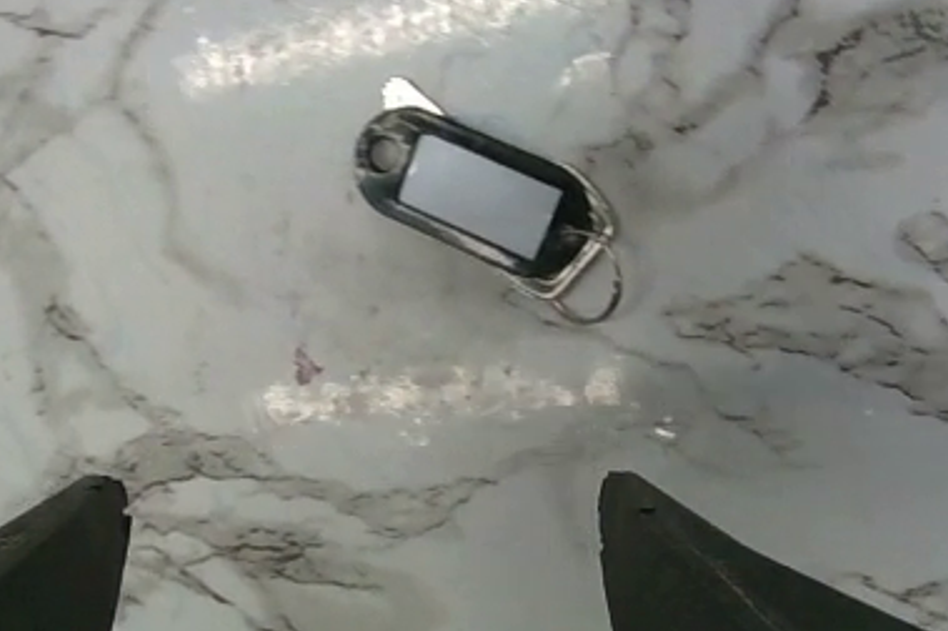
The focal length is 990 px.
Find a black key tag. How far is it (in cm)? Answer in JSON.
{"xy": [494, 201], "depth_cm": 18.7}
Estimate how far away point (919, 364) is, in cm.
16.8
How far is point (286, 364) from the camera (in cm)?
22.1
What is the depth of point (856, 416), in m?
0.174
